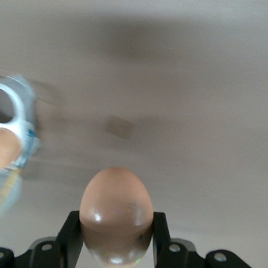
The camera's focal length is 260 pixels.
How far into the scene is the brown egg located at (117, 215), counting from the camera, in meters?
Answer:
Around 0.133 meters.
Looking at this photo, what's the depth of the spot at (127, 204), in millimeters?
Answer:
It's roughly 136 millimeters from the lens.
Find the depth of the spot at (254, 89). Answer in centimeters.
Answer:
25.9 centimeters from the camera.
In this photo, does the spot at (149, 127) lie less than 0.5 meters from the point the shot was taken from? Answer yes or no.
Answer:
Yes
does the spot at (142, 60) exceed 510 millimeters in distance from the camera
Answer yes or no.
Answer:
No
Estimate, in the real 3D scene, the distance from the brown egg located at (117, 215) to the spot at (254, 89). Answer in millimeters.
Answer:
I'd say 202 millimeters.
